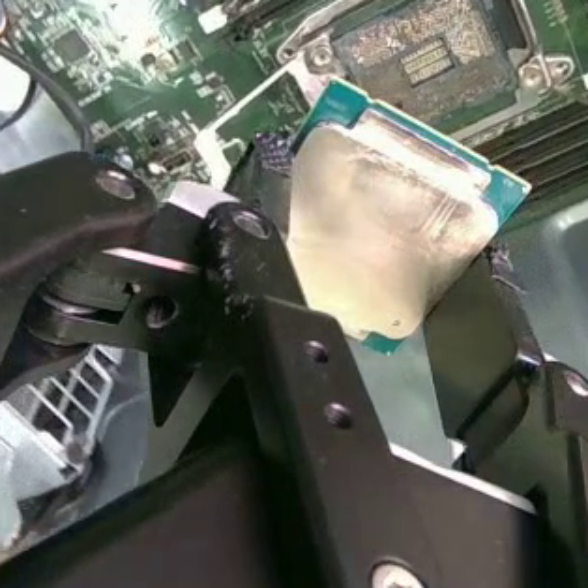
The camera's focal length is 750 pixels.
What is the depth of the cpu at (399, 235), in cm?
15.3
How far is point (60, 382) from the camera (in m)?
0.34
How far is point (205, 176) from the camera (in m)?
0.33
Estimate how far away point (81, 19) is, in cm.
28.8
